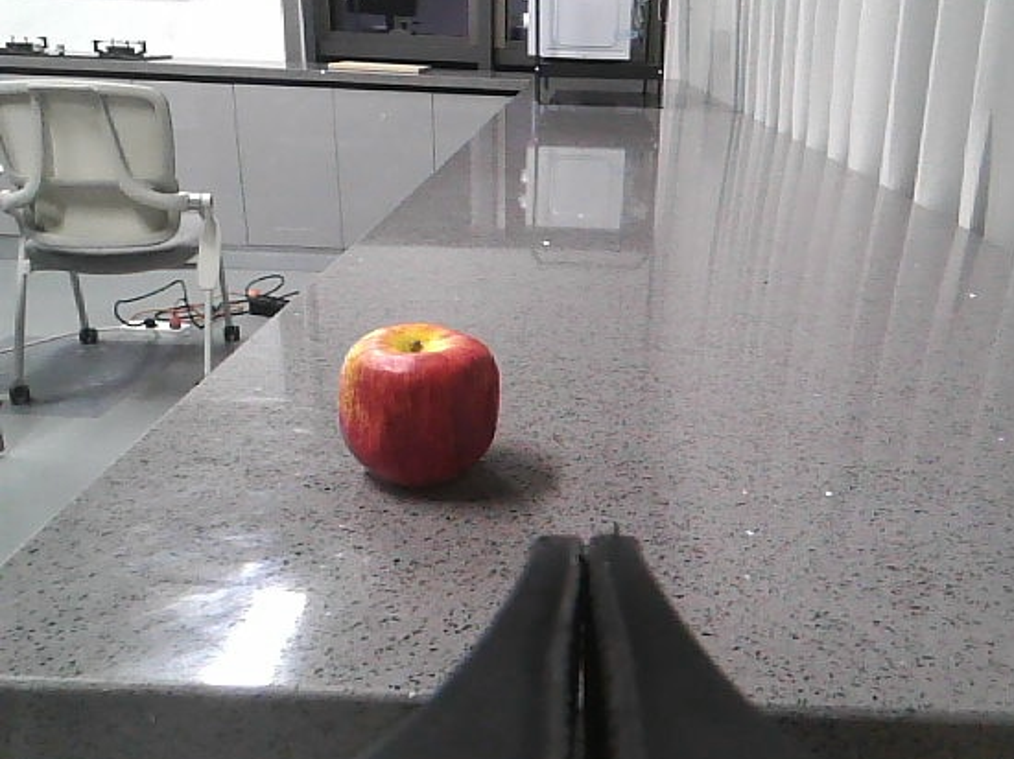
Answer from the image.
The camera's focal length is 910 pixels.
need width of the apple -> Best guess: 2.7in.
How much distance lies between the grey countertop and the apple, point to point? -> roughly 9.2in
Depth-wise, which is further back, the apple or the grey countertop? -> The grey countertop lies farther out.
